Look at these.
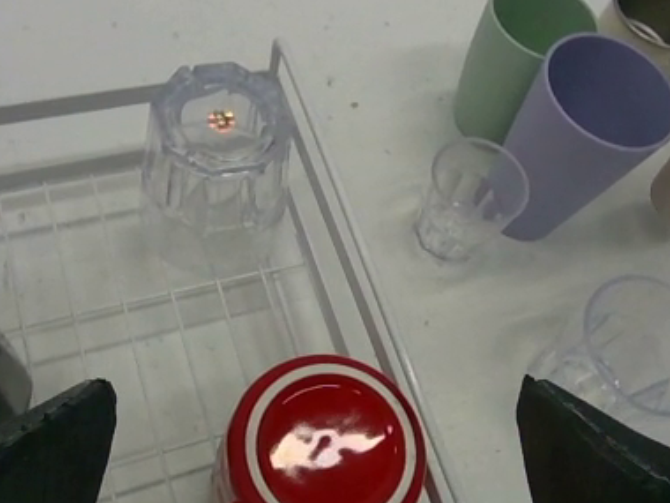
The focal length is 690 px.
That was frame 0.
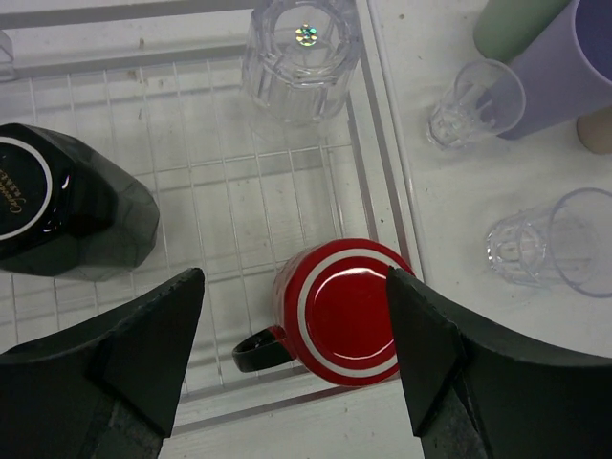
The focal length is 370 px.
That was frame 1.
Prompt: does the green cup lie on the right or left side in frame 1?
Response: Right.

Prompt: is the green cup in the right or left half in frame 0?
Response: Right.

